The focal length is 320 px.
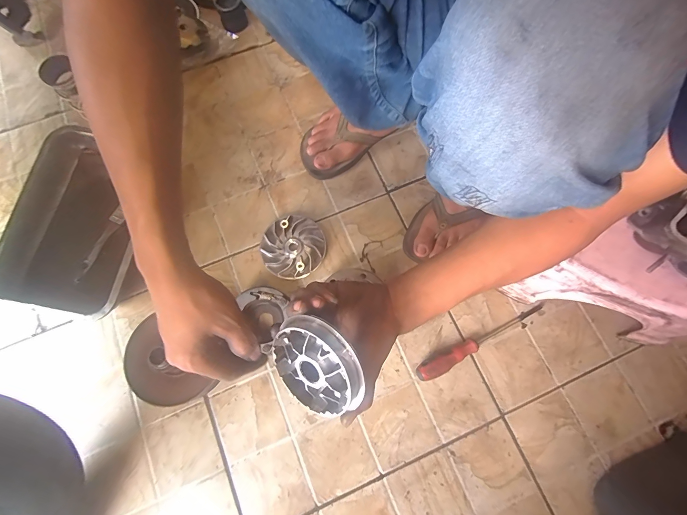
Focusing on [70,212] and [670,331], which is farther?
[70,212]

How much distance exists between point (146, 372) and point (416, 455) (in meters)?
0.408

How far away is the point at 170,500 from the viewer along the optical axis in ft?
1.480

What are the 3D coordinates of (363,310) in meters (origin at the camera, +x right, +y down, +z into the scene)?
(0.022, 0.058, 0.348)

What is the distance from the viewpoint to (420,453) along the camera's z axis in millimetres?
467

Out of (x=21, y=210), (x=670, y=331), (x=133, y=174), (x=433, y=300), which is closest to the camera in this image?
(x=133, y=174)

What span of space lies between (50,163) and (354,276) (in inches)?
21.78

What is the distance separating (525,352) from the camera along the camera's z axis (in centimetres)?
50.3

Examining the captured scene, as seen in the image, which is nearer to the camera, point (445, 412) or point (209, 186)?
point (445, 412)

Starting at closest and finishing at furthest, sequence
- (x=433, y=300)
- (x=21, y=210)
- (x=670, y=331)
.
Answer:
(x=433, y=300) → (x=670, y=331) → (x=21, y=210)

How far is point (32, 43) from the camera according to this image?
0.649 meters

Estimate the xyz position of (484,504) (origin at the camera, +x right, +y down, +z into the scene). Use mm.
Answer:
(201, 351, 451)

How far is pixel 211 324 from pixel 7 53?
85.0 cm

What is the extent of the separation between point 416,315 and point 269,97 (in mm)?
521

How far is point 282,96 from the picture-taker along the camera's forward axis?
2.048 feet

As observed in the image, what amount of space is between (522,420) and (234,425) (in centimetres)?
43.6

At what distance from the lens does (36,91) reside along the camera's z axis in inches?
24.59

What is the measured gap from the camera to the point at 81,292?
1.646 ft

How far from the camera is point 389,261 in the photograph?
0.535 m

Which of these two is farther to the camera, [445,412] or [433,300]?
[445,412]

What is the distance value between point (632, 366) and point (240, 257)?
656 millimetres

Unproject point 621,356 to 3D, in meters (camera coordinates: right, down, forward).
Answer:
(0.442, 0.157, 0.504)

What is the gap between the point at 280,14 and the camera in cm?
25.6
